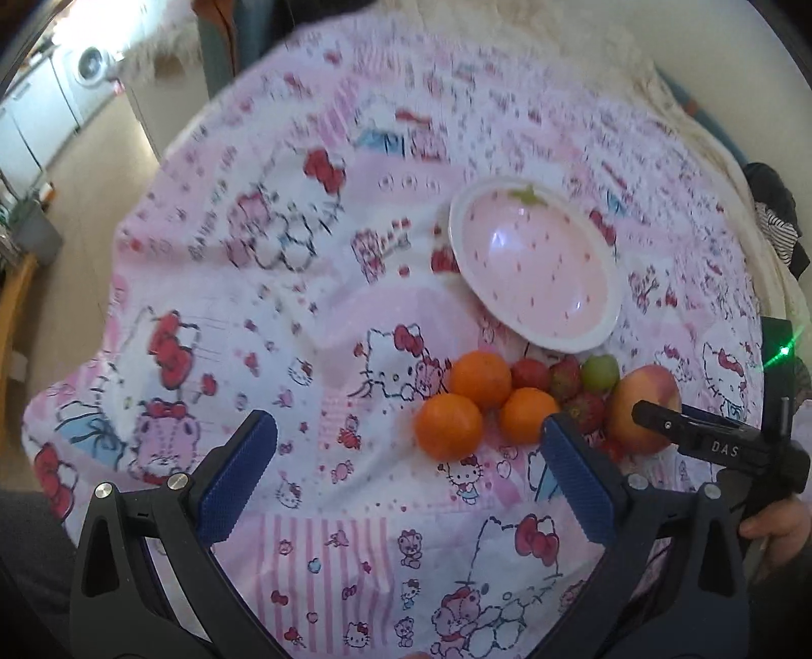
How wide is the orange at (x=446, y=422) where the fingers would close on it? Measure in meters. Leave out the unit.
0.042
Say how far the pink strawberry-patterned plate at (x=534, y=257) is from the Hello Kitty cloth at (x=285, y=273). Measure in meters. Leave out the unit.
0.235
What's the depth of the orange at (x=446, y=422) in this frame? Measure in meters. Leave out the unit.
0.177
